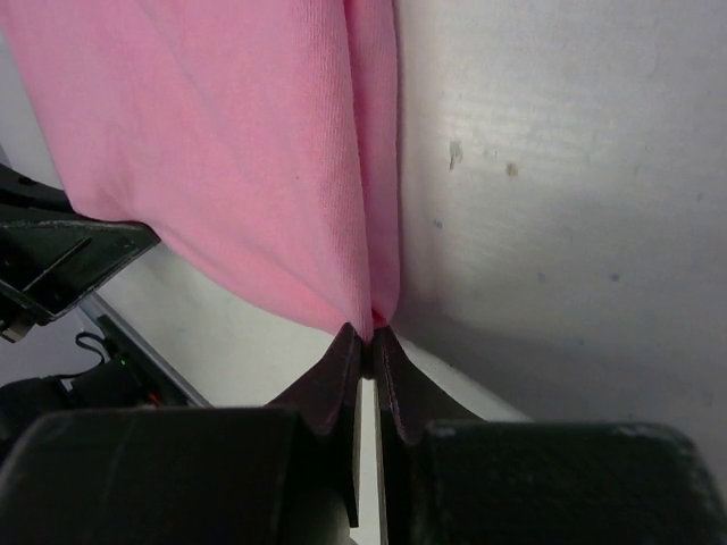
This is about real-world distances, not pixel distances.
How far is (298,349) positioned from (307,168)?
116 millimetres

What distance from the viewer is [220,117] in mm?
149

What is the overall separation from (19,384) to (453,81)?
50.6 centimetres

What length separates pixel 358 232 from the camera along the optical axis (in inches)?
4.91

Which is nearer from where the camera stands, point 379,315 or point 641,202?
point 641,202

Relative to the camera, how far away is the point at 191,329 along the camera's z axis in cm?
32.9

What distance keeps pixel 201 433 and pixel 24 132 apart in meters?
0.532

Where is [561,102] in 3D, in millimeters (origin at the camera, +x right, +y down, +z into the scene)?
(37, -35, 87)

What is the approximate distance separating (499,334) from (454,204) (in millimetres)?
38

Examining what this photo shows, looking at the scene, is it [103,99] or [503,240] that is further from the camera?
[103,99]

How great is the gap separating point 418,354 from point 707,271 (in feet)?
0.292

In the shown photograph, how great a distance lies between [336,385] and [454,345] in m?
0.057

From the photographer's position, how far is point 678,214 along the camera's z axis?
0.081 meters

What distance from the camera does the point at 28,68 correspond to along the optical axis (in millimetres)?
221

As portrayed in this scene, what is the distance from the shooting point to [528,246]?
106 mm

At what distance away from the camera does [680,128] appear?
0.248 ft

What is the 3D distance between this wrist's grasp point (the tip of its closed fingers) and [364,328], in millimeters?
16

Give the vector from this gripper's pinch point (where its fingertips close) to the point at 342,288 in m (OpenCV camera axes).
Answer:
(-0.008, -0.015, -0.016)

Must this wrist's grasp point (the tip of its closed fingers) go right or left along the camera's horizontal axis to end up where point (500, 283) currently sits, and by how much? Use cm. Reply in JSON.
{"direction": "right", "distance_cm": 3.5}

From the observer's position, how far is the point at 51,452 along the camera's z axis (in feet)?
0.105

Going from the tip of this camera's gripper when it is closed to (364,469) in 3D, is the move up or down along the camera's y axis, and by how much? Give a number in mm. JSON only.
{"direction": "down", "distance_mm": 78}

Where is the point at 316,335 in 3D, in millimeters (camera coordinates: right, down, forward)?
(-25, 25, 198)

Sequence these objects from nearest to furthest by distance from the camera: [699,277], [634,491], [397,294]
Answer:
[634,491] < [699,277] < [397,294]

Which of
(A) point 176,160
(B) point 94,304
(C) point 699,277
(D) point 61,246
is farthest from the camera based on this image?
(B) point 94,304

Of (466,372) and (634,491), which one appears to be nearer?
(634,491)

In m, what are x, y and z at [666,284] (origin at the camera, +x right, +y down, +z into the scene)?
(0.059, 0.001, 0.088)

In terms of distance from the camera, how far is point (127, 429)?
0.033 m
